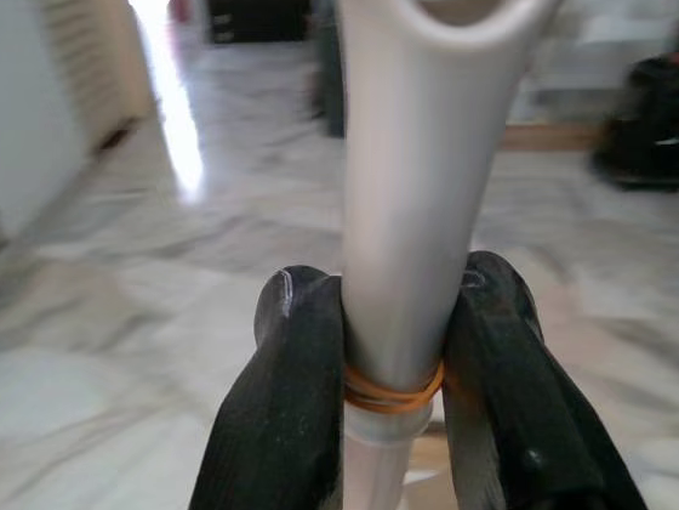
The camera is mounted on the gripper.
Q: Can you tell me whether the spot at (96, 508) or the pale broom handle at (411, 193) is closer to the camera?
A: the pale broom handle at (411, 193)
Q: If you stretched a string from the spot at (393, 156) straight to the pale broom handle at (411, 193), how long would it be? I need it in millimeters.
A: about 6 mm
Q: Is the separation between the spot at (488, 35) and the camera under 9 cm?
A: yes
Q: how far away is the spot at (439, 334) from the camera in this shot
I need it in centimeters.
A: about 8.5 cm
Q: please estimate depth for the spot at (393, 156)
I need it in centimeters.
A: about 6.4 cm
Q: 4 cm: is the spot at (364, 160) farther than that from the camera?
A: yes
